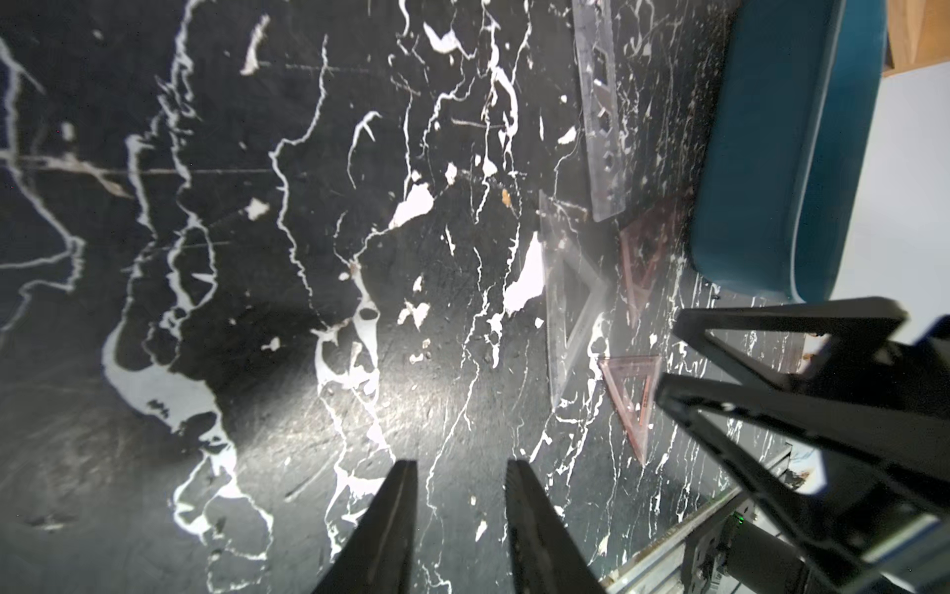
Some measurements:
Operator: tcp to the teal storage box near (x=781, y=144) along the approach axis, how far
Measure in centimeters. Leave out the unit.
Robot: 17.0
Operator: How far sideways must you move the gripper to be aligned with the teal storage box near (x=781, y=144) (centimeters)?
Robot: right 20.7
